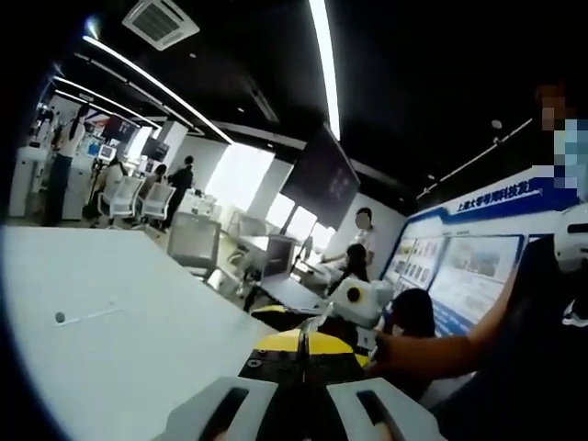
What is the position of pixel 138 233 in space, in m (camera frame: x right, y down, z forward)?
(-0.945, -0.030, 0.808)

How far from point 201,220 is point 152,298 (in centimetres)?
93.0

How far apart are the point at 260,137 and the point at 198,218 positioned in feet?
11.64

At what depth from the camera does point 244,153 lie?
4793 mm

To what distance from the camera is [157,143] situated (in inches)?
89.73

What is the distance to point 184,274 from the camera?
2.529 ft

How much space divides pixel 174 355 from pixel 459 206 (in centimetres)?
292.5

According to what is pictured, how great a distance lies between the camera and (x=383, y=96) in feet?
5.49

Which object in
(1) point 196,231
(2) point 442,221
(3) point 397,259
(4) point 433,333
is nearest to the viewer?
(4) point 433,333

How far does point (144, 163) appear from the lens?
7.465ft

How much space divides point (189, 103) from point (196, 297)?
4.18 m

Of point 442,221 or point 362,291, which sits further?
point 442,221

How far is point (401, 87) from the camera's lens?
1.38 metres

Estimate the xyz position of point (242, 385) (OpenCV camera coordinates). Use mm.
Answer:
(-22, 51, 52)

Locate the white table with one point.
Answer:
(110, 340)

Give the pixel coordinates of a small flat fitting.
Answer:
(60, 318)

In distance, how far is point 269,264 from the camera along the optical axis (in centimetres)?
88.2

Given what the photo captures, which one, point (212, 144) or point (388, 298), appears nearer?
point (388, 298)

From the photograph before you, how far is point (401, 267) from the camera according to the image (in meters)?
3.12
